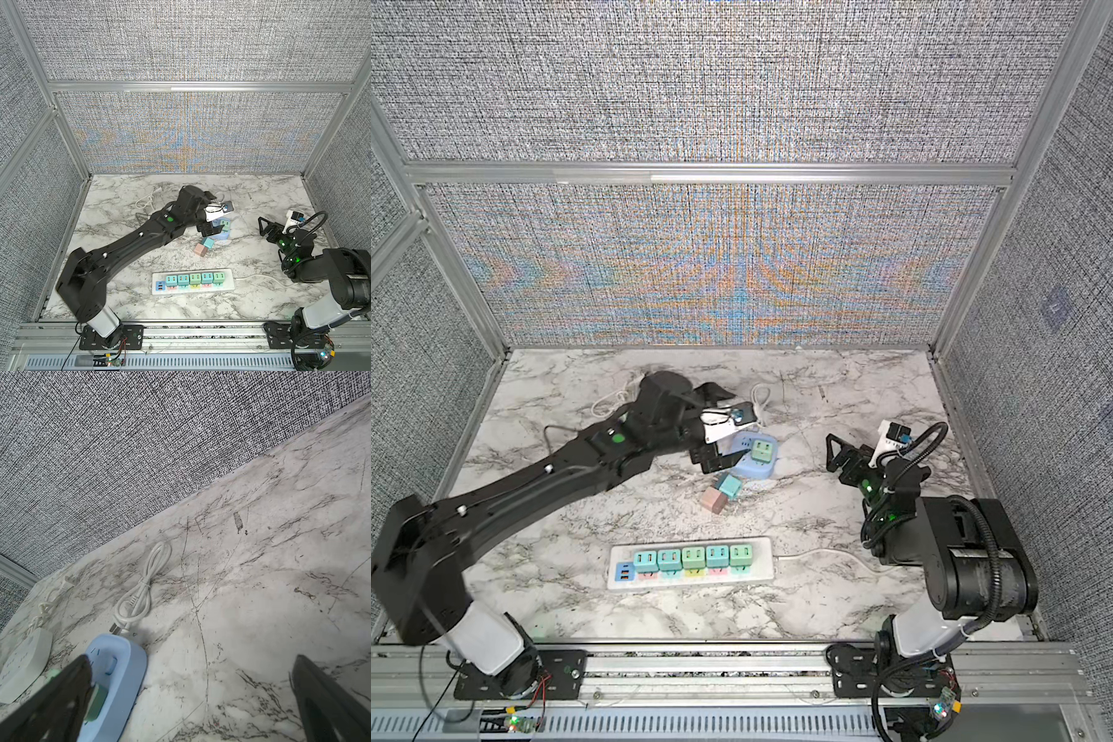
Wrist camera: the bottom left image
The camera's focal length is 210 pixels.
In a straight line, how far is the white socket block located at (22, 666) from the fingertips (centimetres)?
40.9
